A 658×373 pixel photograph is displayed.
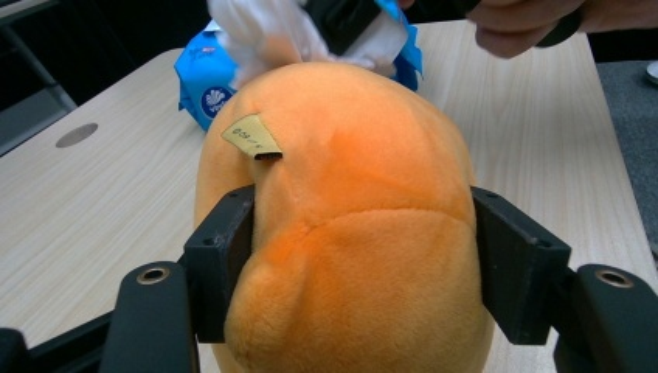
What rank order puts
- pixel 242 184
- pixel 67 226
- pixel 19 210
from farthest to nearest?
pixel 19 210, pixel 67 226, pixel 242 184

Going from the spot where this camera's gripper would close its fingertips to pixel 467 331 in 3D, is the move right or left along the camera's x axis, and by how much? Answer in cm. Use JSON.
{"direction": "right", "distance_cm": 1.9}

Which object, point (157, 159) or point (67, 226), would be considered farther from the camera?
point (157, 159)

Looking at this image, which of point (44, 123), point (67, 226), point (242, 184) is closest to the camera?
point (242, 184)

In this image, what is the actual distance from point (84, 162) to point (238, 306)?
1.207ft

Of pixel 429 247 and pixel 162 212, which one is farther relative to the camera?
pixel 162 212

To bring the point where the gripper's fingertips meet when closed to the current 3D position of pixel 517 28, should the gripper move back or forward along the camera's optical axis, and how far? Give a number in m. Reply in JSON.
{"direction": "forward", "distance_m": 0.049}

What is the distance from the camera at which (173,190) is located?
0.886 feet

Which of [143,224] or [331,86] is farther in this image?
[143,224]

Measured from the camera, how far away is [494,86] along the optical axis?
0.905ft

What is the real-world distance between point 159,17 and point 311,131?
154.2cm

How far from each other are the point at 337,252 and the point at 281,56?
0.084m

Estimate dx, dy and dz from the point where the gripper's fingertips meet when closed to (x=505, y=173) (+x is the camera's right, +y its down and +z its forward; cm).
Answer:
(9.8, -1.6, 9.1)

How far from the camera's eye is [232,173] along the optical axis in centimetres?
9.1

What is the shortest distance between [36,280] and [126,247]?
0.212ft

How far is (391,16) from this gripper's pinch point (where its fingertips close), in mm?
81

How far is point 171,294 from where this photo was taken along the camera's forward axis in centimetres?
5.6

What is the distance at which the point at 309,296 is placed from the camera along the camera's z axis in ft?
0.199

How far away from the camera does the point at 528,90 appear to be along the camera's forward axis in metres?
0.260

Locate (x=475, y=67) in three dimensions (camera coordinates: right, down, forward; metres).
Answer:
(0.133, -0.108, 0.305)

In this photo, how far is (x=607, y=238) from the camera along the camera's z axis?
0.160 m

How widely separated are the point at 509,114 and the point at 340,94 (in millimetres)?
210

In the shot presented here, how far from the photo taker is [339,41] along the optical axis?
12.7 cm

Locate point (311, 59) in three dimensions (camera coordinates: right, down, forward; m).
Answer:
(-0.007, -0.047, 0.125)

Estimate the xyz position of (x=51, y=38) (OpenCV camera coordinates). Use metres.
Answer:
(-1.247, -0.669, 1.505)

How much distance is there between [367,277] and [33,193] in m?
0.390

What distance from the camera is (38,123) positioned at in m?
1.650
